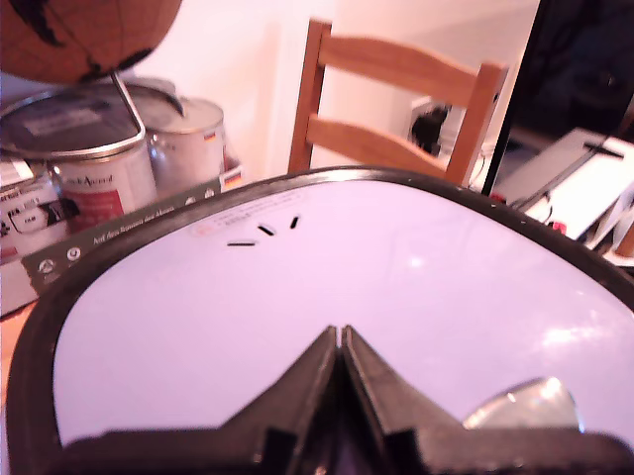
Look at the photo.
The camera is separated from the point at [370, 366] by 103 mm.
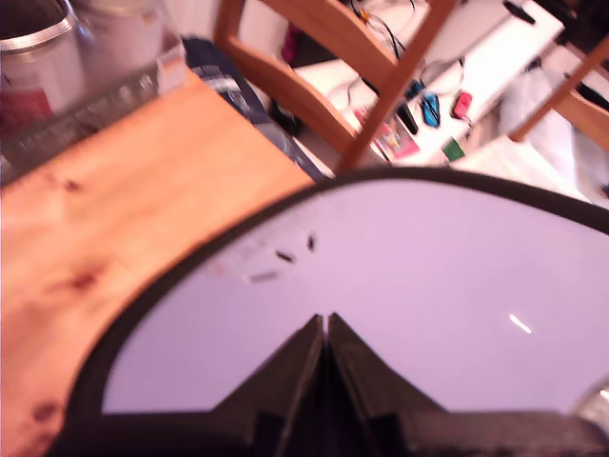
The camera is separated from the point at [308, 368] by 97 mm.
